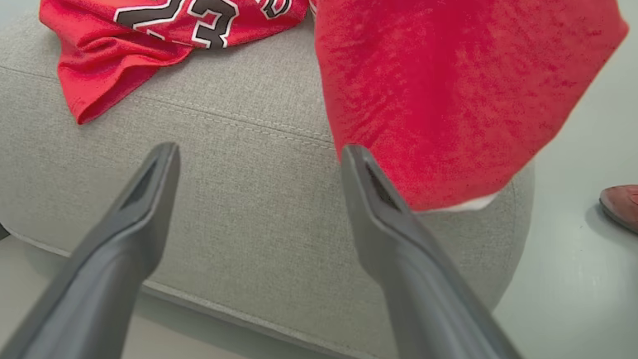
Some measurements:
<question>nearer the camera? the spot at 208,100 or the spot at 444,297
Answer in a sentence.</question>
<answer>The spot at 444,297 is closer.</answer>
<question>Of the spot at 292,174 and the spot at 631,274, which is a longer way from the camera? Answer in a sentence.</question>
<answer>The more distant is the spot at 631,274.</answer>
<question>Find the distance between the spot at 510,128 and the camera. Tell me briefly.</question>
<answer>Around 208 mm.</answer>
